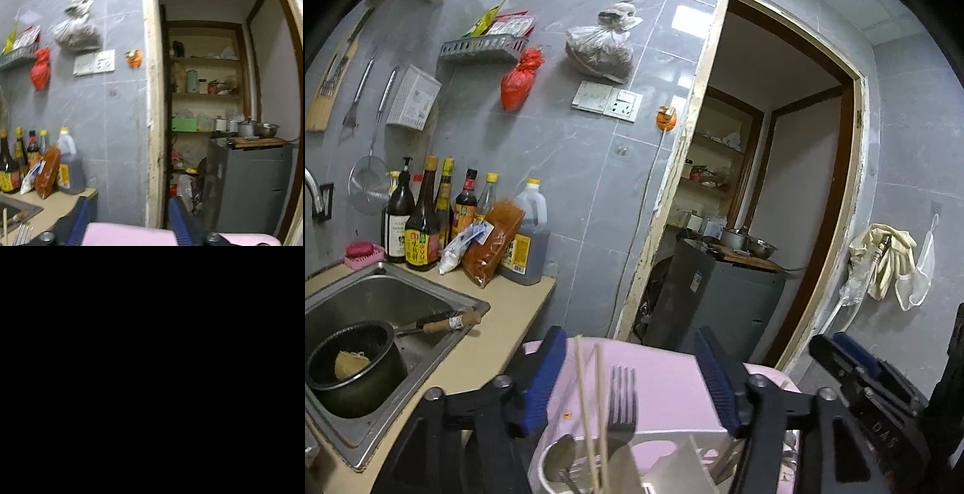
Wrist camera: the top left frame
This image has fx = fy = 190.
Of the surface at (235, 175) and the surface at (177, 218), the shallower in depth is the surface at (177, 218).
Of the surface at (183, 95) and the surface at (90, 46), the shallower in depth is the surface at (90, 46).
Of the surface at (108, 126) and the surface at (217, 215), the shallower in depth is the surface at (108, 126).
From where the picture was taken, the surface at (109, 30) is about 67.1cm away.
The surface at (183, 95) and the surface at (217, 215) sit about 126.6cm from each other.
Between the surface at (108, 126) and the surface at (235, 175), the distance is 74.7cm.
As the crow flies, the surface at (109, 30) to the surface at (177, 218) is 74.0cm.
